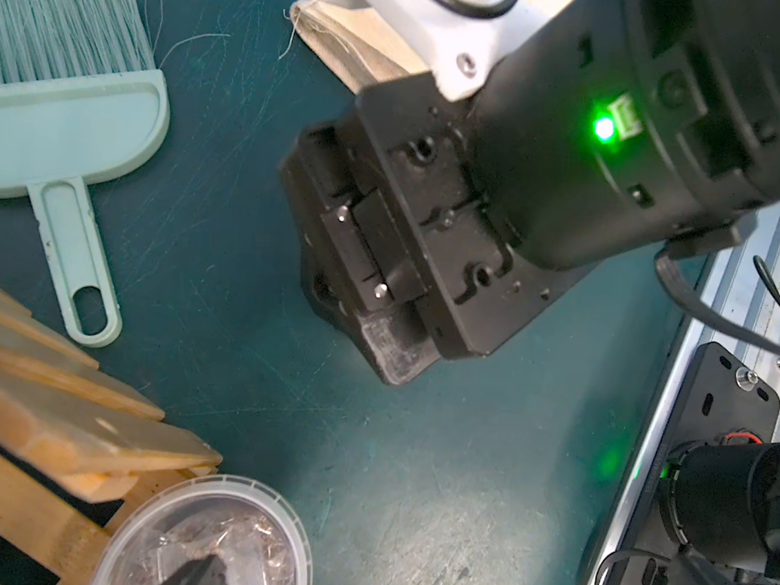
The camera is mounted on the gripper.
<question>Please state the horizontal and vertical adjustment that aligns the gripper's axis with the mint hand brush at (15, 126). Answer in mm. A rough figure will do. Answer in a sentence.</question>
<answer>Correction is 209 mm to the left and 58 mm up.</answer>
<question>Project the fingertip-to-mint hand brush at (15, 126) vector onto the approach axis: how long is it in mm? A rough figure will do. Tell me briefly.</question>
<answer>Around 176 mm to go.</answer>
